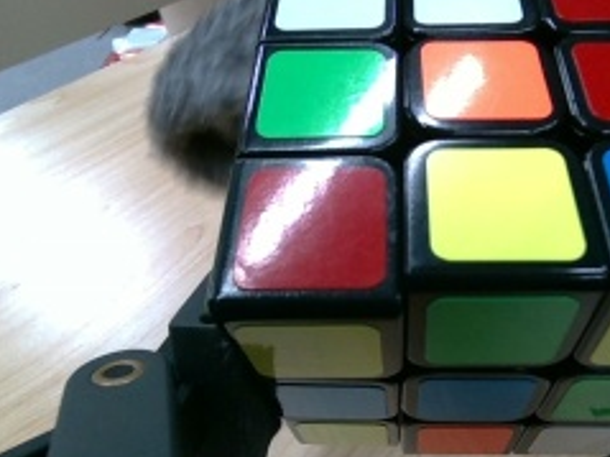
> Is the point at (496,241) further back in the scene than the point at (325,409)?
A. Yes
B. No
B
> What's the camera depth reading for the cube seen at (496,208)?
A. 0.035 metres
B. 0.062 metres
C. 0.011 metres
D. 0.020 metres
B
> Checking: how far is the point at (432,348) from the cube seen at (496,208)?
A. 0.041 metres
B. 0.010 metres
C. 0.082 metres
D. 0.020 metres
D
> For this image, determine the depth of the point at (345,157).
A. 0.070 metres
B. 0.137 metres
A
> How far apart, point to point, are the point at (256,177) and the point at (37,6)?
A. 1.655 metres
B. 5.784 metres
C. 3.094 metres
A
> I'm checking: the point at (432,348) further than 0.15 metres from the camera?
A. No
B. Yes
A
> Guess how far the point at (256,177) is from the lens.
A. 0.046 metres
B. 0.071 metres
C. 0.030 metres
B
